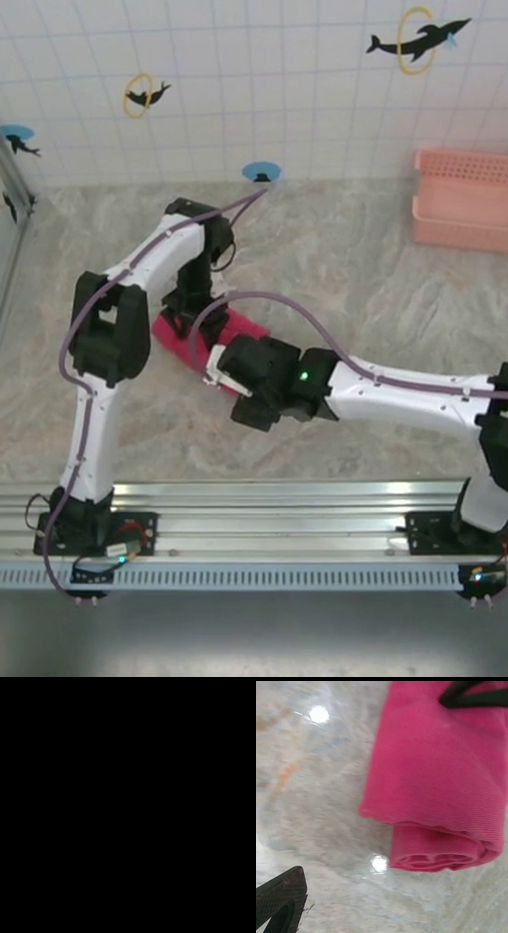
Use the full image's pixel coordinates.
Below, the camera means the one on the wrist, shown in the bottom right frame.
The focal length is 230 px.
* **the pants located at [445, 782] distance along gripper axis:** 6 cm
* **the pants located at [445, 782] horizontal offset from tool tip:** right 2 cm
